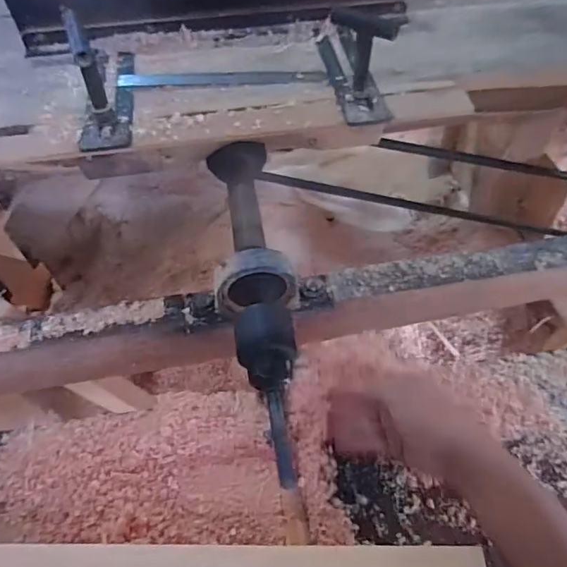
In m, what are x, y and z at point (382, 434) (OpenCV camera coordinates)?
(0.097, 0.148, 0.458)

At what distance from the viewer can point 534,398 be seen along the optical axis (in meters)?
0.499

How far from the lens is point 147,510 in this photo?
435mm

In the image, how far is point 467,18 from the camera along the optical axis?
0.769 metres

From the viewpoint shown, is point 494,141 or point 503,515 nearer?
point 503,515

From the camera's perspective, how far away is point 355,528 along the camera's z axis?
43.0 centimetres

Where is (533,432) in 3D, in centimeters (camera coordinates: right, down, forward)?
(25.7, 15.3, 48.0)

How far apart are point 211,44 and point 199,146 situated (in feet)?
0.710

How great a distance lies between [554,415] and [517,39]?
60.0 cm

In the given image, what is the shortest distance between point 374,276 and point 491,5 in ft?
1.825

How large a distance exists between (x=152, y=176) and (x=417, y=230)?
80.6 cm

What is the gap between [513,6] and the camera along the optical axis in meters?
0.792

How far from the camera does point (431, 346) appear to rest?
45.89 inches

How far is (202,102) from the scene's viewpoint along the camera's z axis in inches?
24.95

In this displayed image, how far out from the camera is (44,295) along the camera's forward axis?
4.140 ft

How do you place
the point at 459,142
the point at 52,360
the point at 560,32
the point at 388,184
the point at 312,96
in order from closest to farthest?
the point at 52,360, the point at 312,96, the point at 560,32, the point at 459,142, the point at 388,184

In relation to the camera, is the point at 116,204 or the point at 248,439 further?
the point at 116,204

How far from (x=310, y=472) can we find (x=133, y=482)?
16.9 cm

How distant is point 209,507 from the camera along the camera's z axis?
43.6cm

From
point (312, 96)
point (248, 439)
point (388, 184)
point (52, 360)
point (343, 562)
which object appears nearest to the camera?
point (343, 562)

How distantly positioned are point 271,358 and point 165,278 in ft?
1.862

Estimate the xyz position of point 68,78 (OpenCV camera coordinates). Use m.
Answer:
(-0.306, -0.291, 0.670)

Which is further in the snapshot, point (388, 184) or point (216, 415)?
point (388, 184)
